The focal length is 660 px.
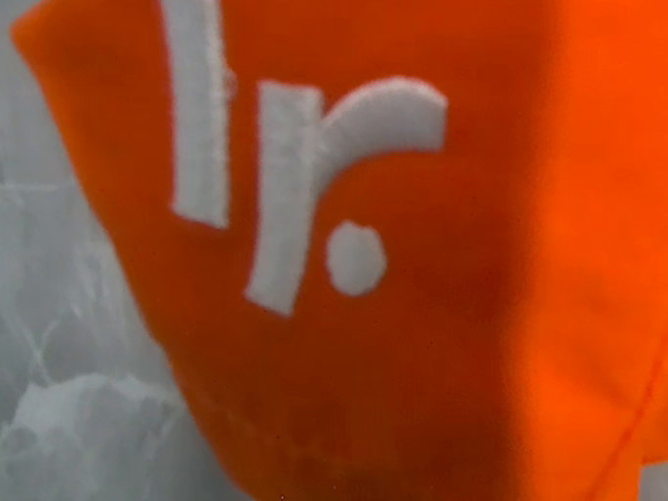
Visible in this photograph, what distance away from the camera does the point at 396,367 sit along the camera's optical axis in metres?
0.088

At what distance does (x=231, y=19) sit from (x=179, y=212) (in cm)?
2.7

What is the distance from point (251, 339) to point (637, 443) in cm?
5.5

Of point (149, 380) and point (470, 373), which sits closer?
point (470, 373)

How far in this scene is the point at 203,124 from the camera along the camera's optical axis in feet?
0.300

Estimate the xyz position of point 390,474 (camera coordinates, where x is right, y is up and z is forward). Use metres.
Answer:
(0.009, -0.028, 0.093)

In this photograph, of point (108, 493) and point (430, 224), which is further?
point (108, 493)

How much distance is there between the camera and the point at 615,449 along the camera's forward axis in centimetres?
7.7

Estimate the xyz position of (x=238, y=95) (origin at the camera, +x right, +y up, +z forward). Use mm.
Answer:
(-11, 19, 87)

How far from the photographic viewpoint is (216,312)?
10.2 cm

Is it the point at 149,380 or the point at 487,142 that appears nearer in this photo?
the point at 487,142

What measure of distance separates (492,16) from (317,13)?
0.85 inches

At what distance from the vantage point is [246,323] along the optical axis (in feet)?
0.326

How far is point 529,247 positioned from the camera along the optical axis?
73 millimetres

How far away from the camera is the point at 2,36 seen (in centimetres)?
13.3

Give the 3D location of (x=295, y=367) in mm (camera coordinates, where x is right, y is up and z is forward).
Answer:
(-4, -15, 97)

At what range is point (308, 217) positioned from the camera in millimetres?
88

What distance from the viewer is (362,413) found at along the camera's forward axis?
0.305 ft

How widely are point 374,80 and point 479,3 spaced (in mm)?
15

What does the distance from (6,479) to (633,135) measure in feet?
0.494
